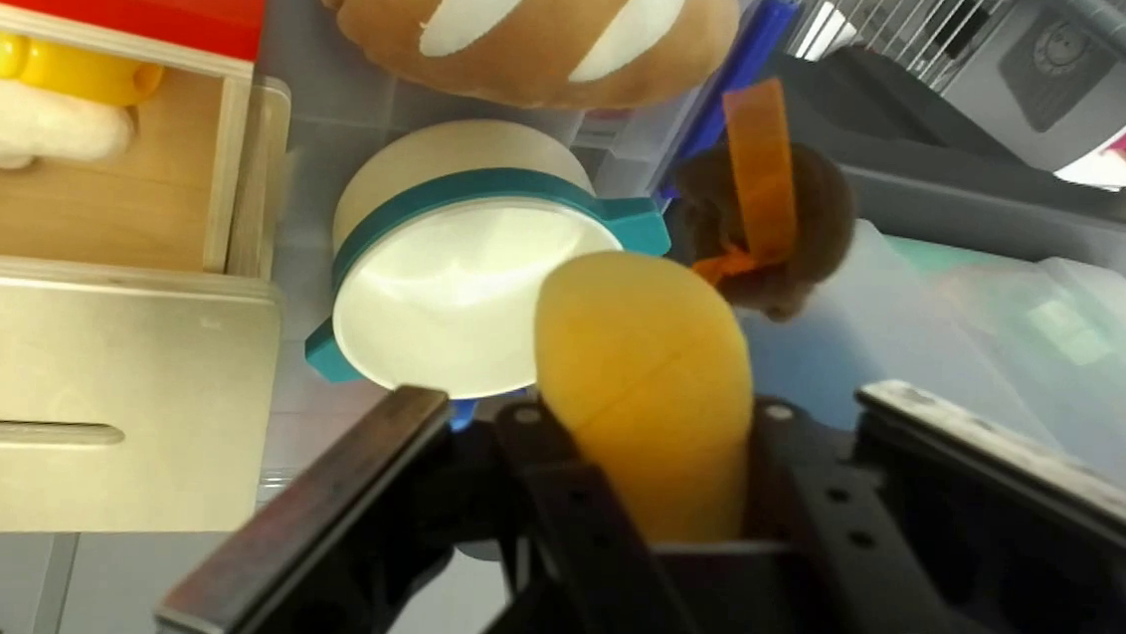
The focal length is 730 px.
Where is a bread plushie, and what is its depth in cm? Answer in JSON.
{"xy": [557, 29], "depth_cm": 21.2}
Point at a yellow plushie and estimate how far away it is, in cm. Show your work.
Position in the image: (646, 390)
Edge pixels: (542, 398), (752, 398)
Size in the image = 752 - 542 = 210 px
Real size ~ 3.7 cm
Distance = focal length * real size / size in the image = 730 * 3.7 / 210 = 12.9 cm
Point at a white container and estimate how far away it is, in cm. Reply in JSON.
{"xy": [469, 208], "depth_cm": 25.7}
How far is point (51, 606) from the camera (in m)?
1.117
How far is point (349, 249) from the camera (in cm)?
27.7
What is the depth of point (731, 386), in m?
0.128
